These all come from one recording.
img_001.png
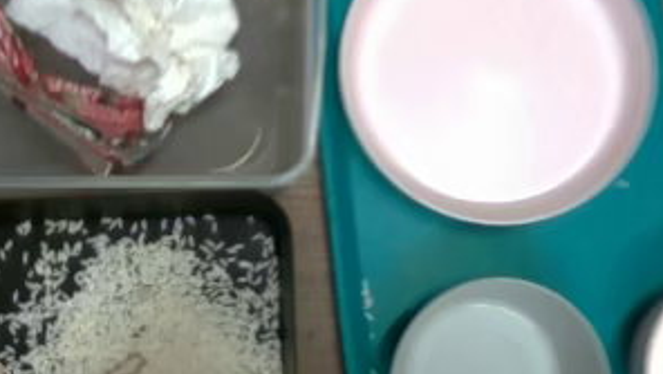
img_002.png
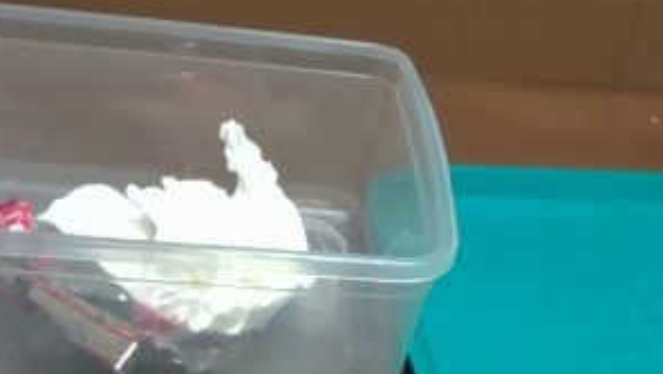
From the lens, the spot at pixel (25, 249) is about 8.4in away.
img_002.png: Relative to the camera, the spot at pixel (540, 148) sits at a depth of 20.9in.
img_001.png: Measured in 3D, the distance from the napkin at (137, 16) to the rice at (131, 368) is 7.7in.
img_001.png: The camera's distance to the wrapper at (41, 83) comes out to 16.2in.
